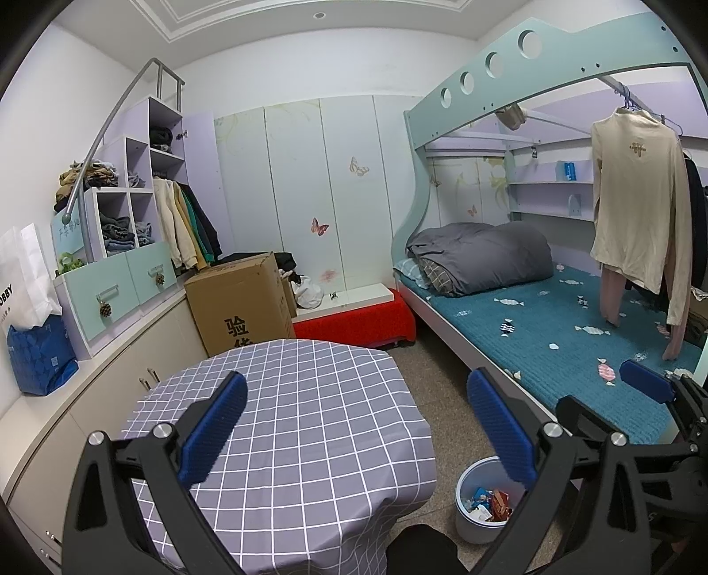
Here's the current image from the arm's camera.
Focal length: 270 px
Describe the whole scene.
This is a bedroom with a table covered by a checked cloth in the middle and a bed with teal bedding on the right. Purple and green shelves holding folded and hanging clothes stand on the left above cream cabinets, with a cardboard box nearby. Black and blue gripper parts show at the bottom, next to a small bin with some trash in it.
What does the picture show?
A wide-angle view of a bedroom with a bed, clothes shelves, a cloth-covered table and a small trash bin, with gripper parts in the foreground.
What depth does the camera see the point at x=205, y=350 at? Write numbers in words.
One thousand two hundred seventy millimetres
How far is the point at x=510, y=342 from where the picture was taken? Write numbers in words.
Nine hundred thirty-eight millimetres
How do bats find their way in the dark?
Many bats use echolocation, making sounds and listening for the echoes.
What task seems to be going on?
Possibly tidying up the bedroom; it's unclear.
